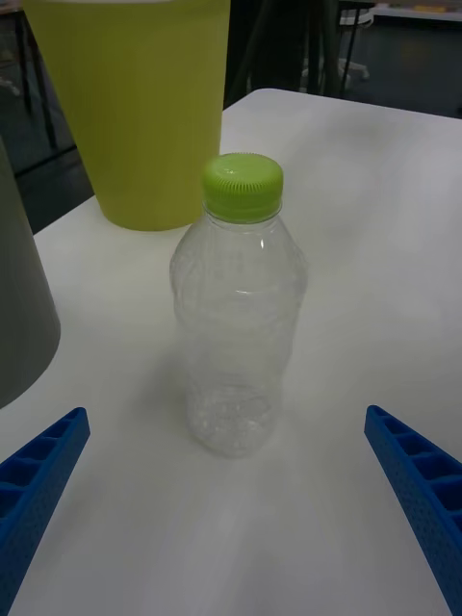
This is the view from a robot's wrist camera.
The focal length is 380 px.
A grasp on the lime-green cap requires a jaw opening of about 1.2 in.
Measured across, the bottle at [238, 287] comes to 2.4 in.
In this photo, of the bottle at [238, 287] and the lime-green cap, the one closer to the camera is the lime-green cap.
